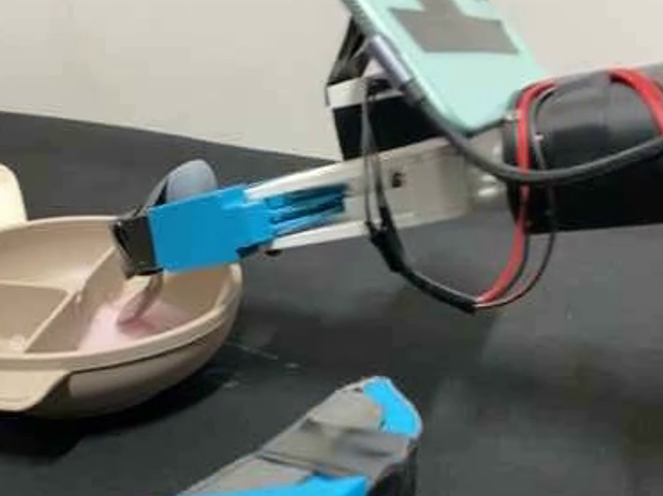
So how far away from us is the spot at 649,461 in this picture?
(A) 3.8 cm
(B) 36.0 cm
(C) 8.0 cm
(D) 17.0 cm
B
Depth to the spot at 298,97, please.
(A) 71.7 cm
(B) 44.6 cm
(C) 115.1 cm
A
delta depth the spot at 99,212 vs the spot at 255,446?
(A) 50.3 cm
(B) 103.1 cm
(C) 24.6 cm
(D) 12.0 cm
C
